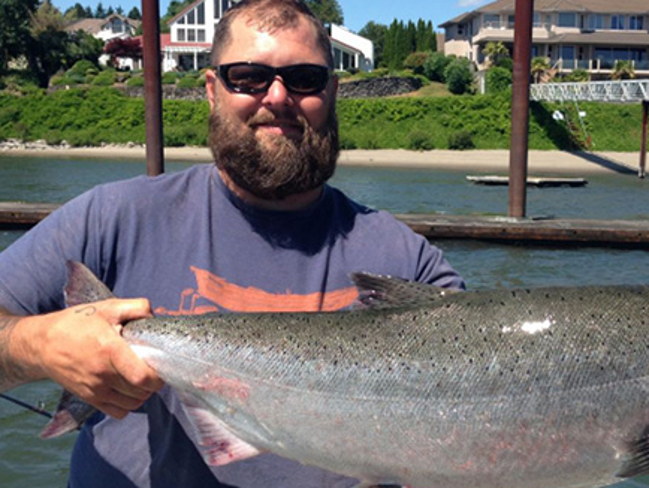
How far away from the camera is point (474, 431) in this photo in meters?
2.55

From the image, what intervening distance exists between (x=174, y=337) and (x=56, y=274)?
0.44 meters

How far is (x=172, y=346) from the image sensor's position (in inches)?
101

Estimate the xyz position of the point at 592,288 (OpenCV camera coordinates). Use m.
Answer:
(0.85, 0.14, 2.82)

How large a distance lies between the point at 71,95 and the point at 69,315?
73311 millimetres

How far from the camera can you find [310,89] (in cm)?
295

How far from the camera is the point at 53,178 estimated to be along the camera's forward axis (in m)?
43.2

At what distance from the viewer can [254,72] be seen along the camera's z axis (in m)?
2.93

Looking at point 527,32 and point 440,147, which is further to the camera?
point 440,147

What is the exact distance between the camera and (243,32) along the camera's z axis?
9.84 ft

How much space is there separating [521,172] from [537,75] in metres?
56.3

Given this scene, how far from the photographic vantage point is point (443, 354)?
2647 mm

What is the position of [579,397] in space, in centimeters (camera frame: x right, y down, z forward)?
(74, 45, 258)

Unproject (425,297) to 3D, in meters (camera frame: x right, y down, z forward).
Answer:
(0.31, 0.17, 2.78)

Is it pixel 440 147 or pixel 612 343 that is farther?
pixel 440 147

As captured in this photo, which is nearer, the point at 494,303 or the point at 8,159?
the point at 494,303

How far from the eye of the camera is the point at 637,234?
73.7 ft

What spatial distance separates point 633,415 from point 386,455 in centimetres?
73

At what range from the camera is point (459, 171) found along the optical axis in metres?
53.6

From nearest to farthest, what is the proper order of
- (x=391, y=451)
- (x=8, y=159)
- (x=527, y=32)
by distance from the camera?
(x=391, y=451)
(x=527, y=32)
(x=8, y=159)

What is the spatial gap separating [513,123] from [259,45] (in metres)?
22.9

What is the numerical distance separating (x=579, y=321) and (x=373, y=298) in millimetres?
630

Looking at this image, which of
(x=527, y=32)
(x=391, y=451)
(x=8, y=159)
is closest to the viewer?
(x=391, y=451)
